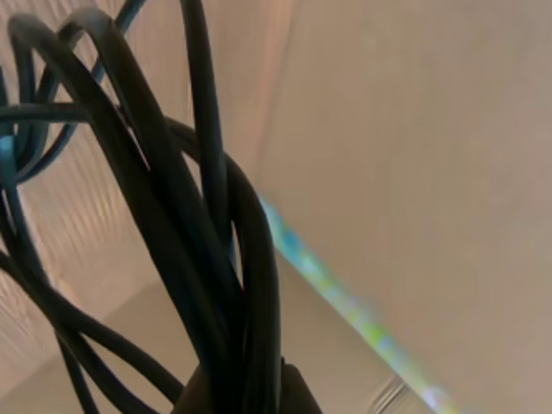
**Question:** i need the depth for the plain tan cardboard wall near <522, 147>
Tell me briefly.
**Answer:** Estimated at 53.6 cm.

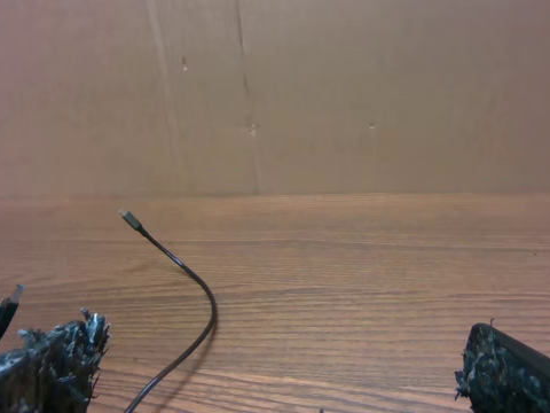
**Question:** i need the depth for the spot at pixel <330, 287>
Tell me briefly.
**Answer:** Estimated at 40.7 cm.

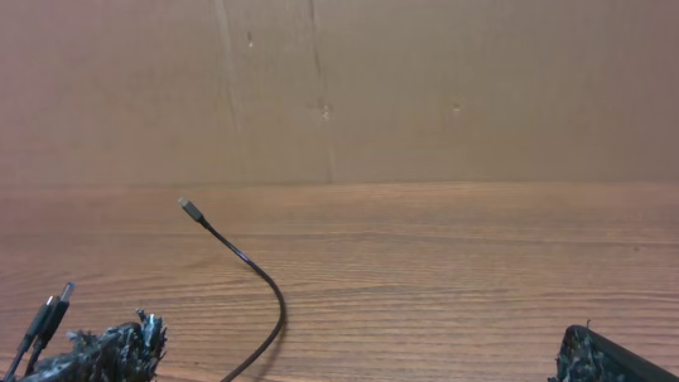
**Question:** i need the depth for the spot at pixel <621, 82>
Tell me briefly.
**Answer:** Estimated at 51.2 cm.

